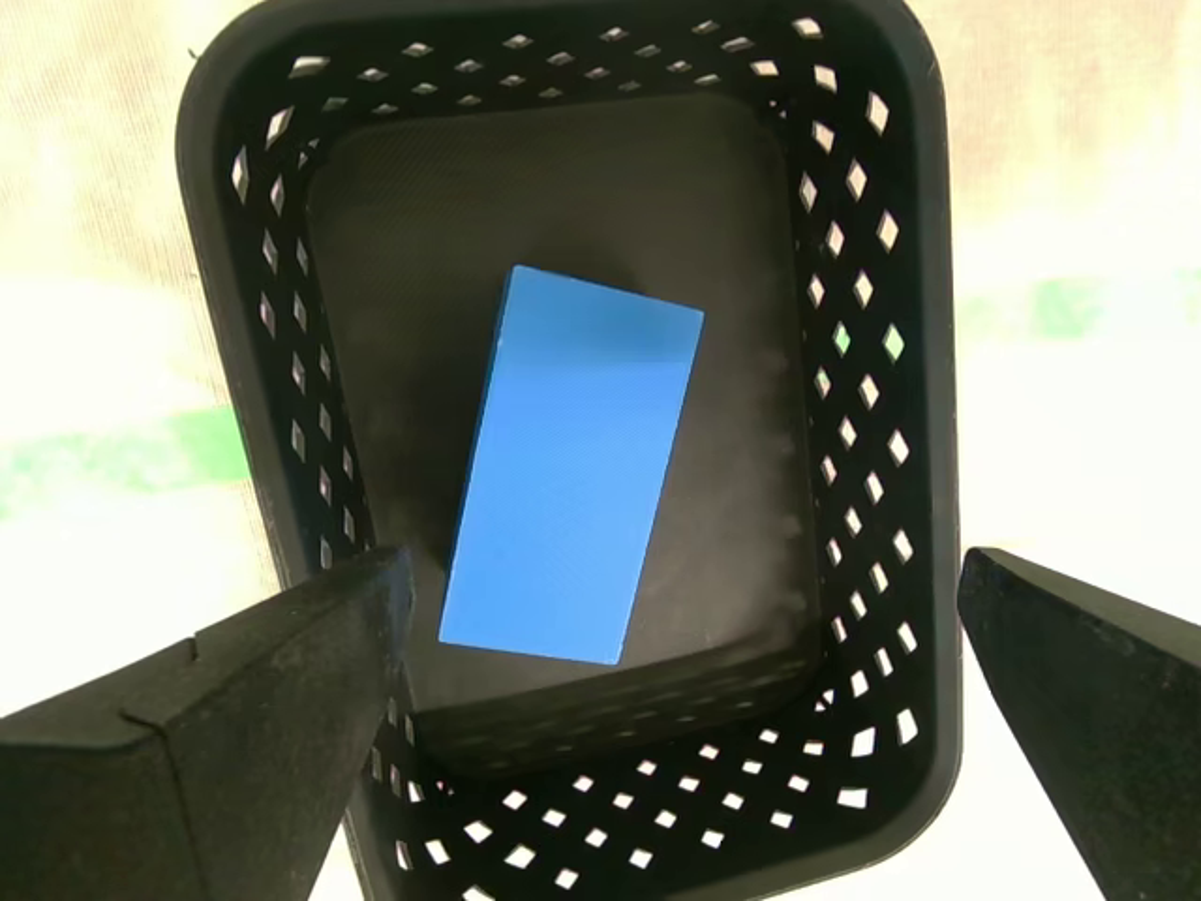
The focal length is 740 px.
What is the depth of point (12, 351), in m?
0.17
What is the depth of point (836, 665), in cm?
21.7
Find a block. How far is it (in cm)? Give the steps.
Location: (573, 488)
Edges: (531, 653), (608, 287)
Size in pixels = sqrt((608 - 531)**2 + (653 - 287)**2) = 374 px
Actual size ~ 7.9 cm
Depth = focal length * actual size / size in pixels = 740 * 7.9 / 374 = 15.6 cm
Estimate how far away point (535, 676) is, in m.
0.21
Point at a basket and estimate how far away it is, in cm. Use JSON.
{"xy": [882, 376], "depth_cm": 16.8}
